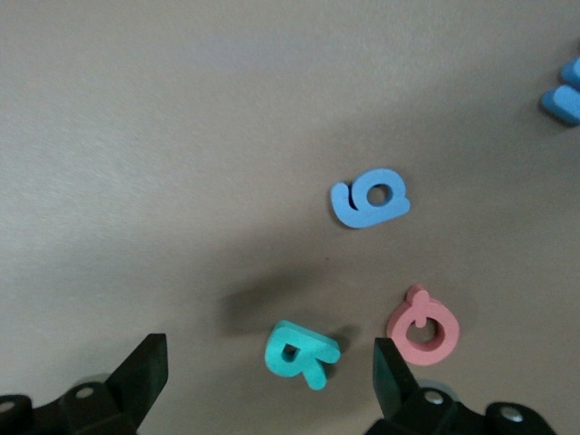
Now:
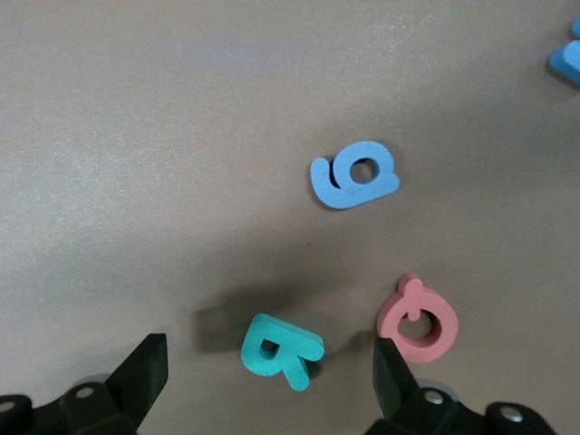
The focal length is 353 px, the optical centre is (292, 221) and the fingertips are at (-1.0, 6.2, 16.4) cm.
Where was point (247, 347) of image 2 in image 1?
[270, 350]
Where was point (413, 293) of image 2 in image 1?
[420, 302]
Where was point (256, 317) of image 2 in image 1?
[279, 324]
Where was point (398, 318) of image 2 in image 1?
[406, 325]
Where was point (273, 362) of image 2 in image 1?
[293, 365]
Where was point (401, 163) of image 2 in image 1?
[412, 188]
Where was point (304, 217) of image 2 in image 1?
[322, 233]
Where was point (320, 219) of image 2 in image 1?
[337, 236]
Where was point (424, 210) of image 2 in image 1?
[431, 229]
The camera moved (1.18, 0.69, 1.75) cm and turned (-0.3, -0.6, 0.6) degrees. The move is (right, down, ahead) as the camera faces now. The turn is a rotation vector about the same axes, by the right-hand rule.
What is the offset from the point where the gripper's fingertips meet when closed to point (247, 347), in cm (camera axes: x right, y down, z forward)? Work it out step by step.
In image 1: (270, 350)
Lens distortion: small
Without the rotation = (270, 350) rotated by (0.3, 0.6, -0.6) degrees = (275, 348)
Shift in x = 275 − 247 = 28 px
Pixels from centre = 275 − 292 = -17 px
Depth = (focal length × move right − pixels from centre × move ahead) ÷ shift = (353 × 1.18 − (-17) × 1.75) ÷ 28 = (416.54 − (-29.75)) ÷ 28 = 446.29 ÷ 28 = 15.9 cm
Right of the camera = (x − centre x) × depth ÷ focal length = (247 − 292) × 15.9 ÷ 353 = -2.0 cm
Down from the camera = (y − centre y) × depth ÷ focal length = (347 − 221) × 15.9 ÷ 353 = 5.7 cm
Offset = (right, down, depth) − fingertips = (-2.0, 5.7, 15.9) − (-1.0, 6.2, 16.4) = (-1.0, -0.5, -0.5) cm
Between the fingers? yes
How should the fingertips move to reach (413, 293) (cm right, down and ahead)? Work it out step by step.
In image 1: (420, 302)
Lens distortion: small
Without the rotation = (420, 302) rotated by (0.3, 0.6, -0.6) degrees = (425, 299)
Shift in x = 425 − 413 = 12 px
Pixels from centre = 425 − 292 = 133 px
Depth = (focal length × move right − pixels from centre × move ahead) ÷ shift = (353 × 1.18 − 133 × 1.75) ÷ 12 = (416.54 − 232.75) ÷ 12 = 183.79 ÷ 12 = 15.3 cm
Right of the camera = (x − centre x) × depth ÷ focal length = (413 − 292) × 15.3 ÷ 353 = 5.2 cm
Down from the camera = (y − centre y) × depth ÷ focal length = (293 − 221) × 15.3 ÷ 353 = 3.1 cm
Offset = (right, down, depth) − fingertips = (5.2, 3.1, 15.3) − (-1.0, 6.2, 16.4) = (6.2, -3.1, -1.1) cm
Between the fingers? no
